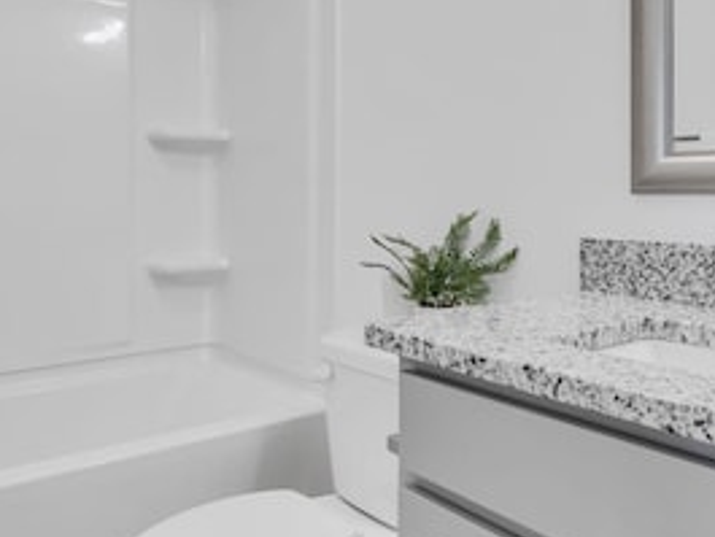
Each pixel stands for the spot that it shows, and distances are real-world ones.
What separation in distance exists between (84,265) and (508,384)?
1.98 meters

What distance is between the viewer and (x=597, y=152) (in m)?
1.44

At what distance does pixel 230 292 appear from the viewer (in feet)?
8.87

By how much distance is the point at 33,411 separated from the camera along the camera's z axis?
2.38 metres

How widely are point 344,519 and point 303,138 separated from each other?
1161mm

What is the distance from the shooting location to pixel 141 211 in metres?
2.61

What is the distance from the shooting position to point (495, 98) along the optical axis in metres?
1.65

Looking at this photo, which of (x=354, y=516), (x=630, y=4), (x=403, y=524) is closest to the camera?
(x=403, y=524)

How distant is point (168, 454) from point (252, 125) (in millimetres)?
1181

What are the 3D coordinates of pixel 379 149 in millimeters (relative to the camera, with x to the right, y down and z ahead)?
(58, -334, 2001)

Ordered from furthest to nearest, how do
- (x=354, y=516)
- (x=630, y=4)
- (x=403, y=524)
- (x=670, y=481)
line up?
(x=354, y=516) > (x=630, y=4) > (x=403, y=524) > (x=670, y=481)

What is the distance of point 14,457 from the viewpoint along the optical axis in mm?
2348

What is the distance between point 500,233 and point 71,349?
1545 millimetres

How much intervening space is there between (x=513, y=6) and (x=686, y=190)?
0.58m

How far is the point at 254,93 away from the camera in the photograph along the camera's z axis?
8.19 feet

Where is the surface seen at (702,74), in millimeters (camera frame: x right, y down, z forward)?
(591, -339, 1250)

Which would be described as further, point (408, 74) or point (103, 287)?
point (103, 287)

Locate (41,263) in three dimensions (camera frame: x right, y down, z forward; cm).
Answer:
(-103, -3, 240)

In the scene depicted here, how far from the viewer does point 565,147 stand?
1.50 metres

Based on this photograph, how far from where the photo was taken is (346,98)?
210 centimetres

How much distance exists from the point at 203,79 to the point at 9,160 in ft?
2.50

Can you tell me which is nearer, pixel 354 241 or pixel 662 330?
pixel 662 330
